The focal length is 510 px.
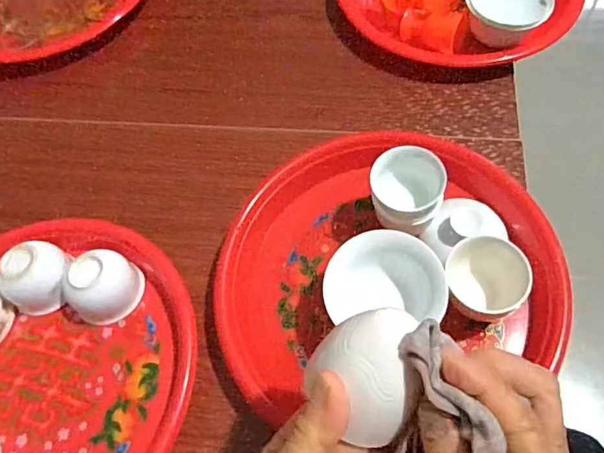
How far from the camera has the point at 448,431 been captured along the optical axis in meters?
0.220

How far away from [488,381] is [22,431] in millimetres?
343

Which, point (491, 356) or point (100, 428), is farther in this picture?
point (100, 428)

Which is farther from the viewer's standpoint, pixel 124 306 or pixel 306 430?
pixel 124 306

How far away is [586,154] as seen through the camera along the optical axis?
102.2 cm

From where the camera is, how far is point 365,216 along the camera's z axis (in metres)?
0.434

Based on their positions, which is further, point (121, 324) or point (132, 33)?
point (132, 33)

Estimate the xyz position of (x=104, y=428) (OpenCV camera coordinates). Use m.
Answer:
(-0.139, 0.143, 0.388)

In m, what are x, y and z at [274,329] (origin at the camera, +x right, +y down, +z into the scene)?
(-0.019, 0.076, 0.394)

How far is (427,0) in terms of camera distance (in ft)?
1.587

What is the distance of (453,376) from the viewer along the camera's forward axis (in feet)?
0.726

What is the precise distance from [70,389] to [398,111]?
14.21 inches

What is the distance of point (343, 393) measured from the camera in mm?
228

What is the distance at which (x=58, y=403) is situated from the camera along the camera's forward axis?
1.315 feet

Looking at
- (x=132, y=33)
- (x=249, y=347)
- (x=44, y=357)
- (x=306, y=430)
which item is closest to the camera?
(x=306, y=430)

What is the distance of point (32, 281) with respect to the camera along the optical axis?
41.1cm

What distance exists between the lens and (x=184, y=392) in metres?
0.368

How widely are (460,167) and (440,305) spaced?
0.426 ft

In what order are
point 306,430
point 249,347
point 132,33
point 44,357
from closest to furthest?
point 306,430, point 249,347, point 44,357, point 132,33

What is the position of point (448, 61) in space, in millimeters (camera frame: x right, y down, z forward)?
(148, -166, 487)

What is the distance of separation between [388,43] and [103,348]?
1.256 feet

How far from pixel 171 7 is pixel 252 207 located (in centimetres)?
31.7

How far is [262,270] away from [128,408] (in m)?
0.136
